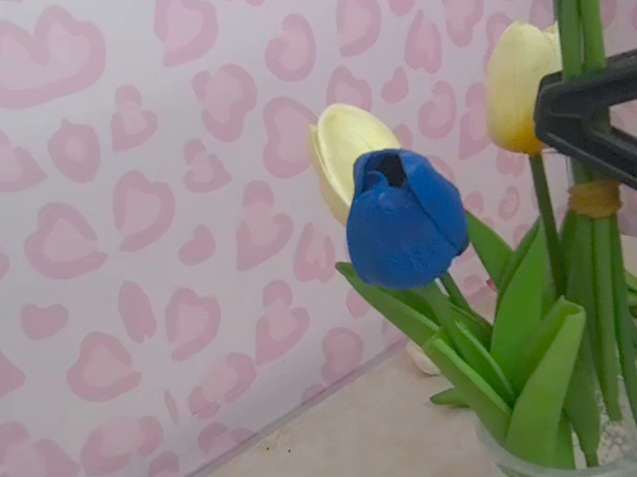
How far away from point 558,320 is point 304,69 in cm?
45.0

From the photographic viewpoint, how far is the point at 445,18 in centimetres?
69.0

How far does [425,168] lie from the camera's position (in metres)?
0.173

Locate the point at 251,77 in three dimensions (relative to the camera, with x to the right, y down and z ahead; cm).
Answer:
(-6.4, -13.8, 57.9)

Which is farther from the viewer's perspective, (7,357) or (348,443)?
(348,443)

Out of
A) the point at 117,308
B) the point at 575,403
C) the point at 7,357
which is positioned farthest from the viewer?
the point at 117,308

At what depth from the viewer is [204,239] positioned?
57.5 centimetres

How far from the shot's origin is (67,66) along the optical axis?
49.2 cm

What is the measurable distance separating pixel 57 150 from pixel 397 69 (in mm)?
353

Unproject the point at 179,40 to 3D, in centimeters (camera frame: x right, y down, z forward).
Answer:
(-12.1, -15.9, 53.7)

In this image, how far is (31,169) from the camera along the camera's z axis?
1.601 feet

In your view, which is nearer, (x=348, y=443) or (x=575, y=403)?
(x=575, y=403)

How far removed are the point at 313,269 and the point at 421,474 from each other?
223 millimetres

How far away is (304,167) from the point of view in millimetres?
623

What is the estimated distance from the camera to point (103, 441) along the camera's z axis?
55.0 cm

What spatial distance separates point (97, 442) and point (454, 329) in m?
0.425

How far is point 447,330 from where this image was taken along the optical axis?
23.1 cm

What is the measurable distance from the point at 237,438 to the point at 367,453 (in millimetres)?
149

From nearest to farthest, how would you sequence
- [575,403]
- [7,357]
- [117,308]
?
[575,403]
[7,357]
[117,308]

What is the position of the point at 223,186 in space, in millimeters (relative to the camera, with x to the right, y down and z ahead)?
(-90, -44, 578)

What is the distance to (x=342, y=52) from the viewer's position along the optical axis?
627 millimetres

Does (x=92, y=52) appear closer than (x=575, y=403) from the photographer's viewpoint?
No

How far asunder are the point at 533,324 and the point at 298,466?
0.378 m
